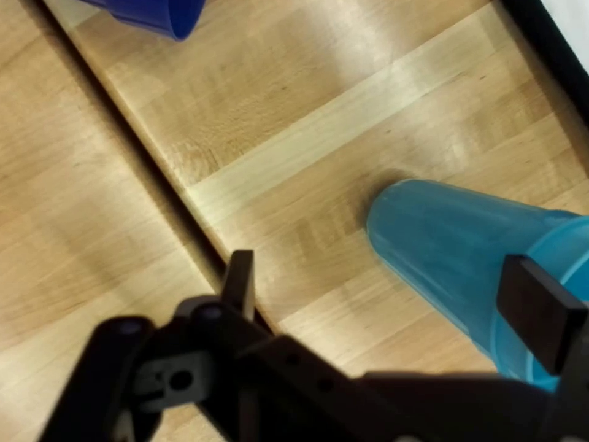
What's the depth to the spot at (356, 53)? 26.1 centimetres.
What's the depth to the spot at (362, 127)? 27.1 centimetres.
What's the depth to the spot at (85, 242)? 27.0 centimetres.
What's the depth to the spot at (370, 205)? 28.1 centimetres.
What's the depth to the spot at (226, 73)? 25.6 centimetres.
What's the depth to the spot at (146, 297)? 28.1 centimetres.
